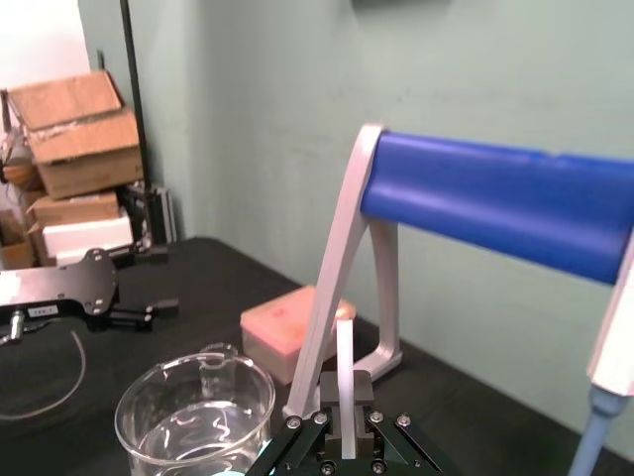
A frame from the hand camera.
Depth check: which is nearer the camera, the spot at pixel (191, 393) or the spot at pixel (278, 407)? spot at pixel (191, 393)
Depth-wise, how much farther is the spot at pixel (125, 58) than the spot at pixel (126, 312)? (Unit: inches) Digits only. 55.1
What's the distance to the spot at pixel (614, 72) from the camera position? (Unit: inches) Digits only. 19.3
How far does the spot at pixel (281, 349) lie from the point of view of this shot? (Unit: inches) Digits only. 16.1
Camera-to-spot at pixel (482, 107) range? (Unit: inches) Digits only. 24.5
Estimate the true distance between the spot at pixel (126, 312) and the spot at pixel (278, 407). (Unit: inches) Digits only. 6.8
